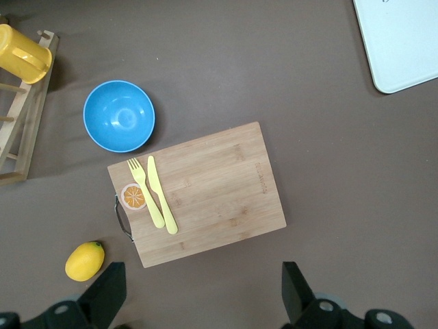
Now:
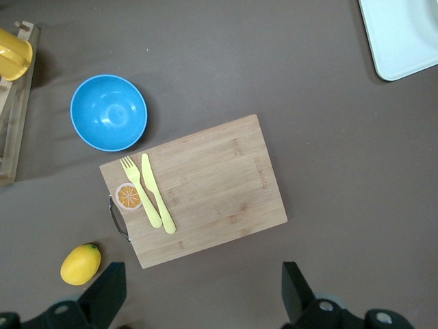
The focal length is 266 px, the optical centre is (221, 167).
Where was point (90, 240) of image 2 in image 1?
[95, 238]
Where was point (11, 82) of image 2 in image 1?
[30, 85]
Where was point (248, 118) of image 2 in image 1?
[251, 125]
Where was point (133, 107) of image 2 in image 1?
[142, 112]
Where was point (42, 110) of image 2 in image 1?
[56, 112]
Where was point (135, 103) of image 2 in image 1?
[143, 108]
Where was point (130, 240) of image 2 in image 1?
[133, 239]
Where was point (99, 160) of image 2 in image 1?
[107, 161]
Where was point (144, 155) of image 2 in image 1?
[150, 157]
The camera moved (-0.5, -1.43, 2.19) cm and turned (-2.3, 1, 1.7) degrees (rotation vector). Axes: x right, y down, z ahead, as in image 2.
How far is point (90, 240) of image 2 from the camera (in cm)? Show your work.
In image 1: (95, 238)
Lens distortion: small
With the camera's turn undone = (95, 238) rotated by (2.3, -1, -1.7) degrees = (93, 231)
Parallax in y = 231 - 240 = -9 px, too small to triangulate
Depth by eye ≈ 56.3 cm
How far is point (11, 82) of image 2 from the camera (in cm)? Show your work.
In image 1: (30, 85)
Lens distortion: small
With the camera's turn undone = (30, 85) rotated by (2.3, -1, -1.7) degrees = (18, 78)
Parallax in x = 18 - 11 = 7 px, too small to triangulate
Depth by eye ≈ 45.3 cm
